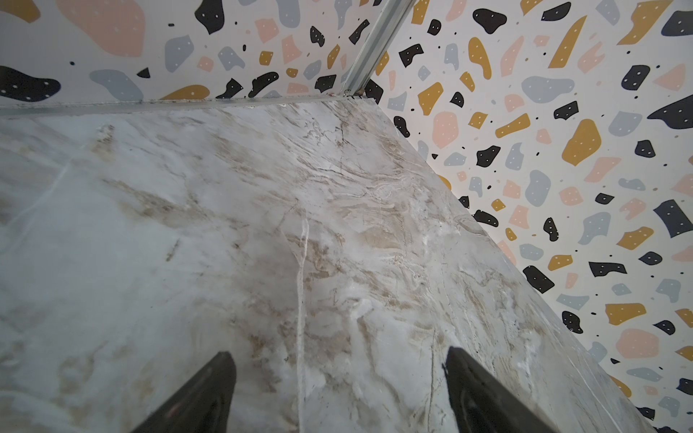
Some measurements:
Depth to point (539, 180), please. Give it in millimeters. Approximately 402 millimeters.
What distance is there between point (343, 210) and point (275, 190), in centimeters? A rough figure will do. Just about 8 centimeters.
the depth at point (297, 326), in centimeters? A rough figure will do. 18 centimeters.
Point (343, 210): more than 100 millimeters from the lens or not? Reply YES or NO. YES
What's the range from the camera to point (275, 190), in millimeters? 236 millimeters or so.
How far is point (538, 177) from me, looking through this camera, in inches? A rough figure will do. The depth is 16 inches.
